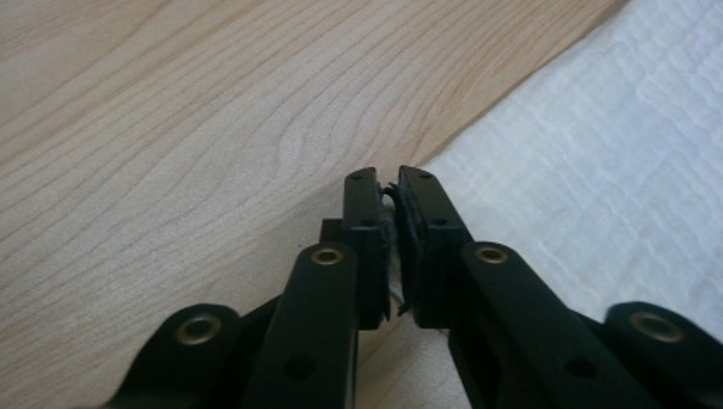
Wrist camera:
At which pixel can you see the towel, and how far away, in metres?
(597, 171), 0.124 m
